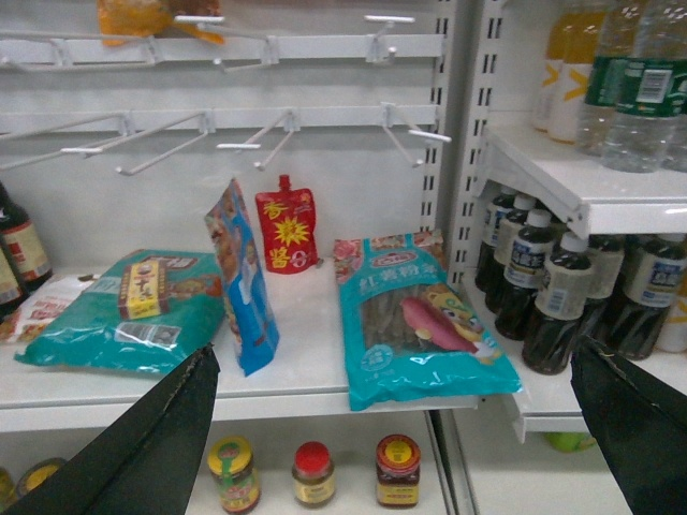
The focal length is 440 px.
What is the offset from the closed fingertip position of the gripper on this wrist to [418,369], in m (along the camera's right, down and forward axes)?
(0.070, 0.098, 0.409)

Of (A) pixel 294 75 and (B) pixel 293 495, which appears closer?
(A) pixel 294 75

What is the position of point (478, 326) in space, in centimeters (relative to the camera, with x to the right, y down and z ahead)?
(17.2, 8.0, 58.6)

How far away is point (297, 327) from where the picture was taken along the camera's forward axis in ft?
2.079

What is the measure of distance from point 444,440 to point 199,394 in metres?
0.877

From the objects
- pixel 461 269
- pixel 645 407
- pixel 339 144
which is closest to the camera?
pixel 645 407

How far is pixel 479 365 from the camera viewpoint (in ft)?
1.685

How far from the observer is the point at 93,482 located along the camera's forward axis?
2.41 inches

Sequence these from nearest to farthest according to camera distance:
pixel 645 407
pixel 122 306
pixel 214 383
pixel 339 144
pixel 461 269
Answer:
1. pixel 645 407
2. pixel 214 383
3. pixel 122 306
4. pixel 339 144
5. pixel 461 269

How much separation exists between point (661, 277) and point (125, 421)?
2.222 ft

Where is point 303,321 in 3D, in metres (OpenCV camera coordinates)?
(-0.073, 0.080, 0.647)

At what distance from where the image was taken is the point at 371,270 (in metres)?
0.709

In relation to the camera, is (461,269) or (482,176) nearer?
(482,176)

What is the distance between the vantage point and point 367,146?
0.725 meters

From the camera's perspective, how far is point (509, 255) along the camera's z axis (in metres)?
0.680

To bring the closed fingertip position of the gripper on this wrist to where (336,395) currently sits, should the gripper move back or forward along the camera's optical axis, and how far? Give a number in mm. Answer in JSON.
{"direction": "forward", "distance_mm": 424}

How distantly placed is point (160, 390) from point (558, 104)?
0.656 metres

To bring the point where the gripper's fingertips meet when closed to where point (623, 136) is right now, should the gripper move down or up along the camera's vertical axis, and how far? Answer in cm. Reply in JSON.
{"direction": "up", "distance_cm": 17.1}

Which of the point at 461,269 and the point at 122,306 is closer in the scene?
the point at 122,306

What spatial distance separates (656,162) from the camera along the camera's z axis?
483 mm

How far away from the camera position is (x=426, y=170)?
2.493 feet

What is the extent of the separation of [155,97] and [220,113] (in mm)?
102

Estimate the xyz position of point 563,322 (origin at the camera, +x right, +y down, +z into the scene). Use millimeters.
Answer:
(283, 73, 574)

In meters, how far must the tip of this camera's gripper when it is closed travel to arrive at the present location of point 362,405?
0.420

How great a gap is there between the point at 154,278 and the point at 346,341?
0.914 feet

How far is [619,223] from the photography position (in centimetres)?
41.3

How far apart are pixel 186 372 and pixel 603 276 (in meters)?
0.641
